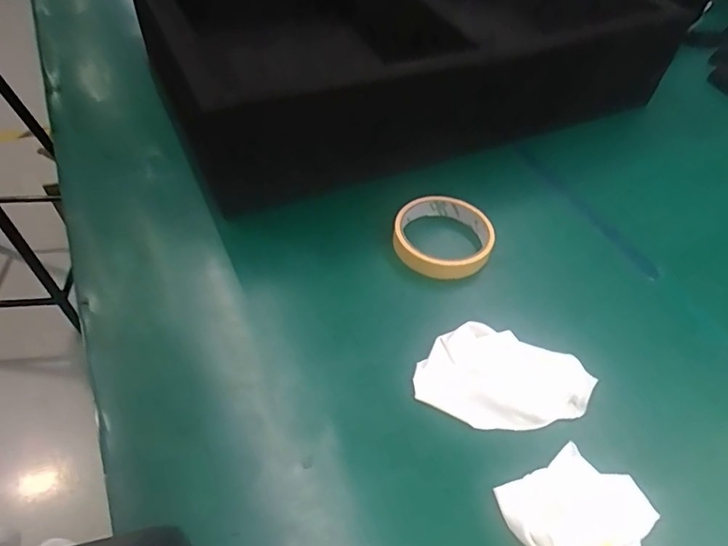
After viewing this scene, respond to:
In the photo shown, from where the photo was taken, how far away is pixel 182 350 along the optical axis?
37.4 cm

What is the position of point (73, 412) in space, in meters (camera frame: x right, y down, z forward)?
(-0.687, 0.328, 1.185)

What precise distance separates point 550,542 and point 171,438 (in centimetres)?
24.2

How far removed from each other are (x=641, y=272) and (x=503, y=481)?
0.24 meters

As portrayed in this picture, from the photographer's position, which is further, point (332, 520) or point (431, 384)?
point (431, 384)

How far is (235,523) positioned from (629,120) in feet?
2.05

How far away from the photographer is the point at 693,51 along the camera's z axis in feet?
2.40

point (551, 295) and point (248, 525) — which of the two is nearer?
point (248, 525)

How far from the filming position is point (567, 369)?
1.218ft

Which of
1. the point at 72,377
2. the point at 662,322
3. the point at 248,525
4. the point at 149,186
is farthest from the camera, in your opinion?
the point at 72,377

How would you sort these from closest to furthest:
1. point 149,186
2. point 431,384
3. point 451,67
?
point 431,384 < point 451,67 < point 149,186

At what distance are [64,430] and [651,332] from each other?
129.5 centimetres

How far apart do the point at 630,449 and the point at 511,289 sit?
0.15 meters

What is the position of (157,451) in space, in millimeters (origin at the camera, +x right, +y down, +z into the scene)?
(-133, 115, 324)

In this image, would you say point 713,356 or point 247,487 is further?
point 713,356

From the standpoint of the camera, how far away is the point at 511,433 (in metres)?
0.35

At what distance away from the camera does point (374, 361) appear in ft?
1.24

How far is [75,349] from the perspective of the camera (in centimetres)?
112.9

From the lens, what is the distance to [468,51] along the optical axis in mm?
452

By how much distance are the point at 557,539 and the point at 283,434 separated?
0.584 feet

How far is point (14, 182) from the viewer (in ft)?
3.90

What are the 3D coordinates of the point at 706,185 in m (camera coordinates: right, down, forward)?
(0.387, -0.099, 0.567)

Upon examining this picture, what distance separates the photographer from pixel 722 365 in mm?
389
